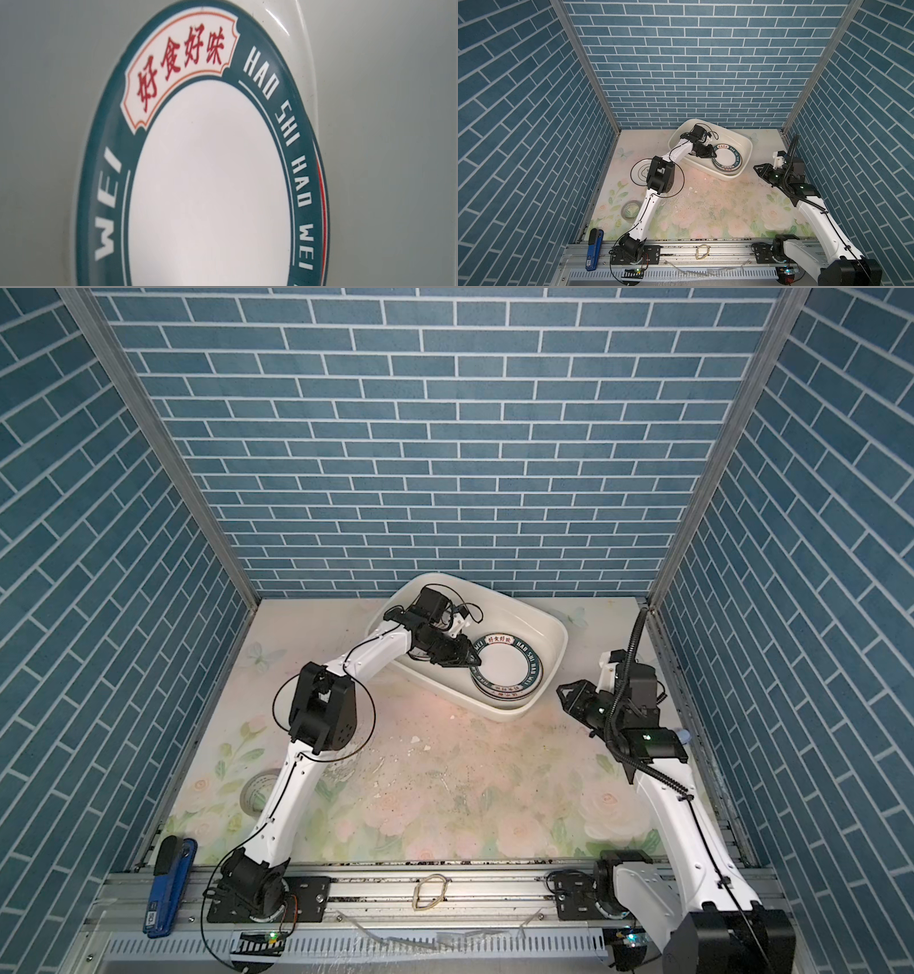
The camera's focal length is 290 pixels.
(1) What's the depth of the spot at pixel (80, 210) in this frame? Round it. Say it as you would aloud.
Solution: Six centimetres.
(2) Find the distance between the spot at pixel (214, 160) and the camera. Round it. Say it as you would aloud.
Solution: Fourteen centimetres.
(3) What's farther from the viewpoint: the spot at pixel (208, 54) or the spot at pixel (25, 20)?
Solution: The spot at pixel (208, 54).
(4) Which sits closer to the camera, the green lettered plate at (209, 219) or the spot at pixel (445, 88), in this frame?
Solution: The green lettered plate at (209, 219).
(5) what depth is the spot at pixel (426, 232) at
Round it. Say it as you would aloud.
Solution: Twenty centimetres.
